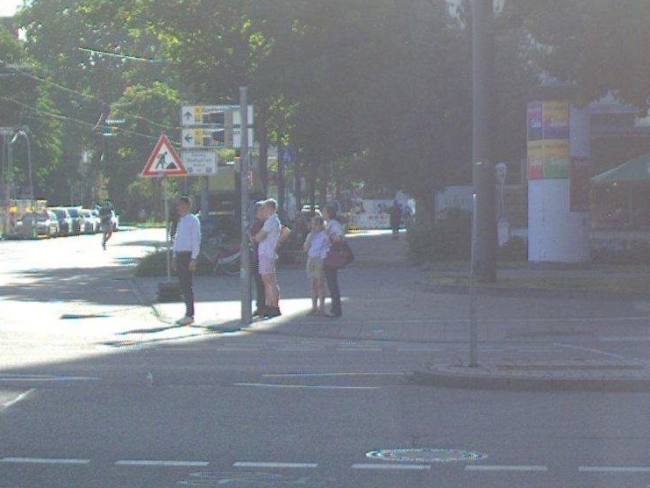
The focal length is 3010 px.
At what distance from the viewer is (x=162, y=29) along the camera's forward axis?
79444 mm

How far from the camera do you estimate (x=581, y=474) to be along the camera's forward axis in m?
17.9

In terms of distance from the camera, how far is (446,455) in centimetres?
1906

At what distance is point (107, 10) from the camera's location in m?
79.3

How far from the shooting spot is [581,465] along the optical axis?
60.6ft

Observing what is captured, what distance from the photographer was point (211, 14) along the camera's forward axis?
251ft

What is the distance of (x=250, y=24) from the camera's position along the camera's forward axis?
76.8 meters
